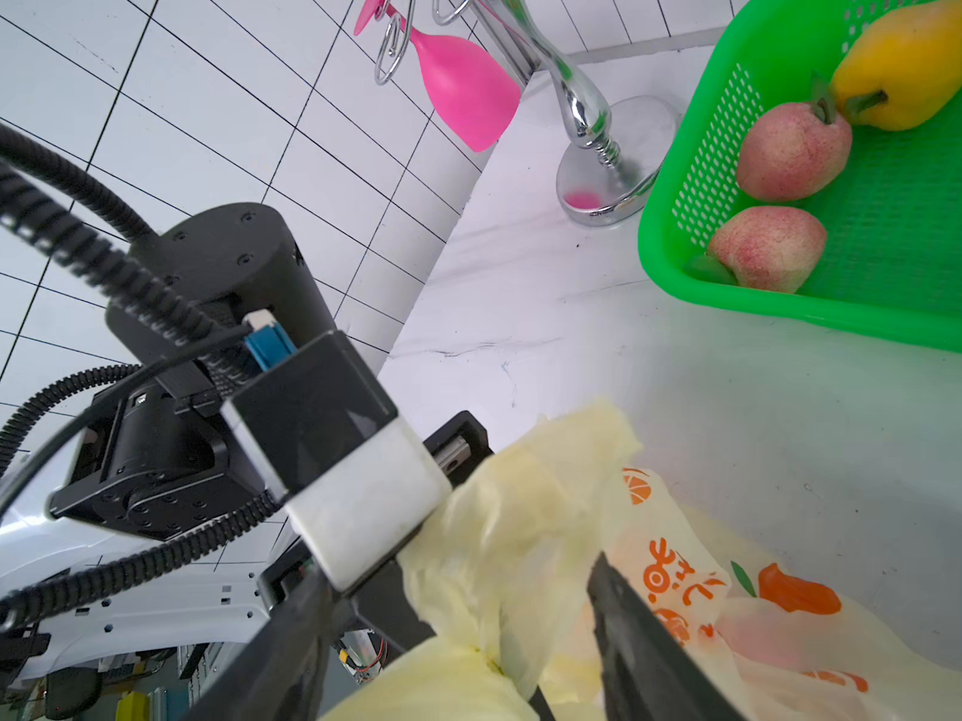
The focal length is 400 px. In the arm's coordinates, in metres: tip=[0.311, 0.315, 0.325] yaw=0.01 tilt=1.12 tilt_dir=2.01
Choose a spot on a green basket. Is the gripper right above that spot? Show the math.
Green basket: at (937, 211)
Where the gripper would land: (735, 593)
Offset right in the picture ≈ 0.188 m
Offset up in the picture ≈ 0.221 m
Picture right, in the arm's axes = (cos(yaw), sin(yaw)) = (cos(0.01), sin(0.01)) = (1.000, 0.010)
Picture up, in the arm's axes = (-sin(yaw), cos(yaw)) = (-0.010, 1.000)
Move = offset right × picture right + offset up × picture up = 0.188 × (1.000, 0.010) + 0.221 × (-0.010, 1.000) = (0.186, 0.223) m
New position = tip + move = (0.311, 0.315) + (0.186, 0.223) = (0.497, 0.538) m
Distance to move = √(0.186² + 0.223²) = 0.290 m
Lined up (within 0.02 m)? 0.290 ≥ 0.02, so no
